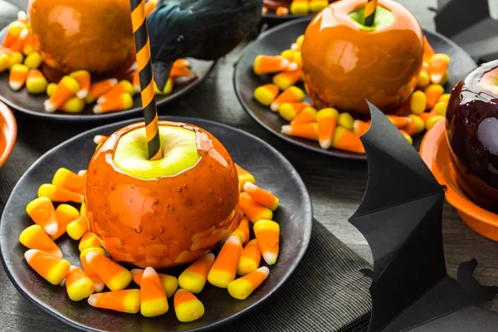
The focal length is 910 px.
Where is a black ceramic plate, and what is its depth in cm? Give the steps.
Pixel: (281, 44)
Opposite edges: (235, 84), (474, 64)
Size in the image = sqrt((474 - 235)**2 + (84 - 64)**2) = 240 px
Actual size ~ 16.0 cm
Depth = focal length * actual size / size in the image = 910 * 16.0 / 240 = 60.7 cm
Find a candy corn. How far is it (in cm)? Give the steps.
Pixel: (117, 300)
Opposite edges: (88, 300), (139, 301)
Size in the image = sqrt((139 - 88)**2 + (301 - 300)**2) = 51 px
Actual size ~ 2.4 cm
Depth = focal length * actual size / size in the image = 910 * 2.4 / 51 = 42.8 cm
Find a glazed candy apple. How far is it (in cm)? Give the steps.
Pixel: (162, 196)
Opposite edges: (87, 207), (236, 183)
Size in the image = sqrt((236 - 87)**2 + (207 - 183)**2) = 151 px
Actual size ~ 7.2 cm
Depth = focal length * actual size / size in the image = 910 * 7.2 / 151 = 43.4 cm
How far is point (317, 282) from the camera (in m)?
0.456
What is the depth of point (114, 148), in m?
0.438
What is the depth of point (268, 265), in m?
0.450
